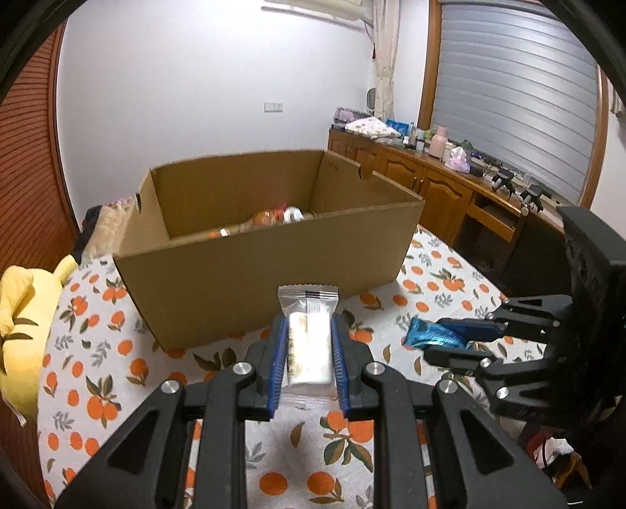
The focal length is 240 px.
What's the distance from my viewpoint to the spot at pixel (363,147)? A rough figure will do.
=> around 1777 millimeters
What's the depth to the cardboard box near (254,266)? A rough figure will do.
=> around 183 millimeters
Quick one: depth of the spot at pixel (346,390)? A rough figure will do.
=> around 73 millimeters
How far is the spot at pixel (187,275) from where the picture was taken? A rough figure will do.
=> around 157 millimeters
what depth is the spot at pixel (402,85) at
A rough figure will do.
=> around 1609 millimeters
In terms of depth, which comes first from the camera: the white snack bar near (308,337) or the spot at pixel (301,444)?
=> the white snack bar near (308,337)
